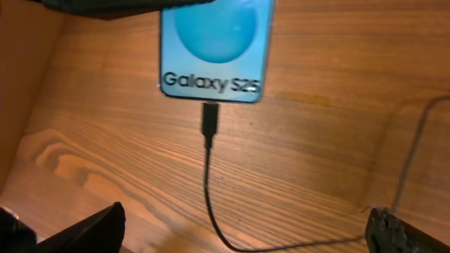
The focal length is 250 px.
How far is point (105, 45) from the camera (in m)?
0.64
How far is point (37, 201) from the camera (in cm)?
61.7
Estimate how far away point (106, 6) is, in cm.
13.1
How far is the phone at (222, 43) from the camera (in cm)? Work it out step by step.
Real size ≈ 6.8 cm
Edges: (160, 39), (268, 46)
Apparent size = √((268 − 160)² + (46 − 39)²) = 108 px
Depth = focal length × real size / apparent size = 250 × 6.8 / 108 = 15.7 cm
